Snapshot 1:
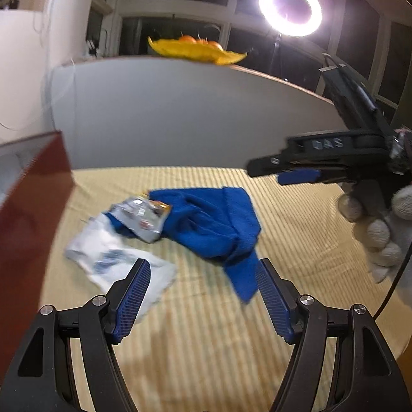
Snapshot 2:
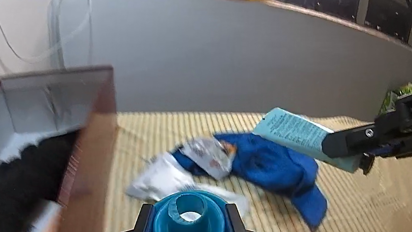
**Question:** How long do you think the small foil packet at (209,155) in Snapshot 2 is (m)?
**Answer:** 0.065 m

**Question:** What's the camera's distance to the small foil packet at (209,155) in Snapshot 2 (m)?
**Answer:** 0.309 m

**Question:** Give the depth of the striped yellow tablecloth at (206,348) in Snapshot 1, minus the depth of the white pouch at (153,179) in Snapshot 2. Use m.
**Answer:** -0.135 m

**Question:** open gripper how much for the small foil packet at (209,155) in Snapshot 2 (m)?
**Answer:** 0.042 m

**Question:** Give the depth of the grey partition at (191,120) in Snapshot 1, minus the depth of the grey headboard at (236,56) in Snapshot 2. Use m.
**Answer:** -0.110 m

